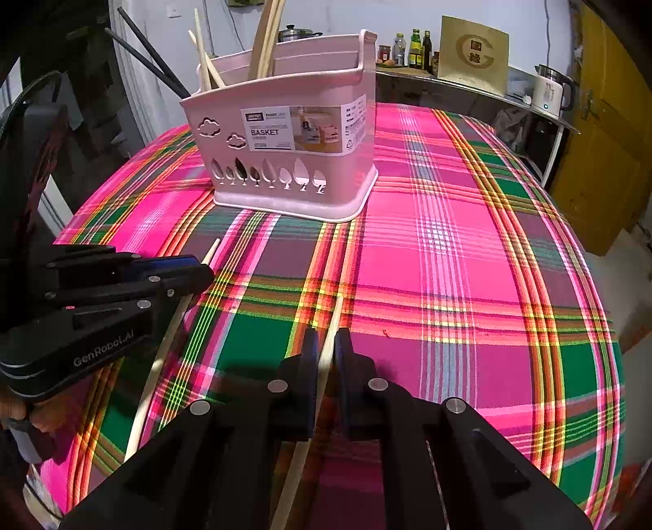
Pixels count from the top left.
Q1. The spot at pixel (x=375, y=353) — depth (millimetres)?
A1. 122 millimetres

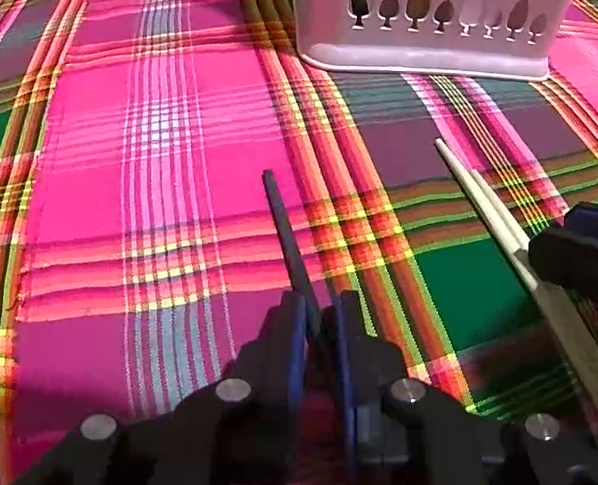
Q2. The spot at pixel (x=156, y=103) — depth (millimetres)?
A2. 182 millimetres

